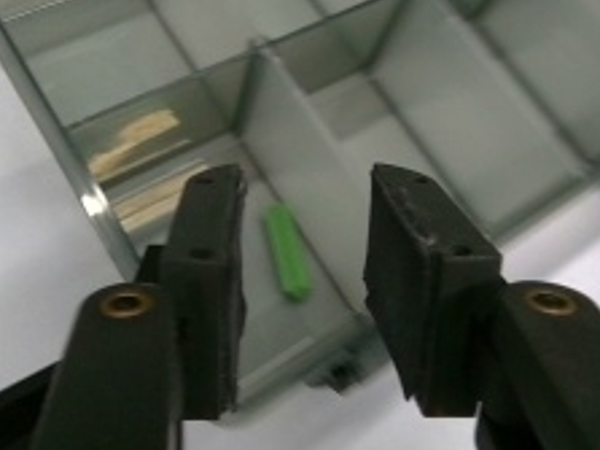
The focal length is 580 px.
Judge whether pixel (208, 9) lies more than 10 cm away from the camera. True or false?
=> True.
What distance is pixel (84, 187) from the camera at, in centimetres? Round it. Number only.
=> 11
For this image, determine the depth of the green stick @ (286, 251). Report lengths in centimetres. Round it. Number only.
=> 15
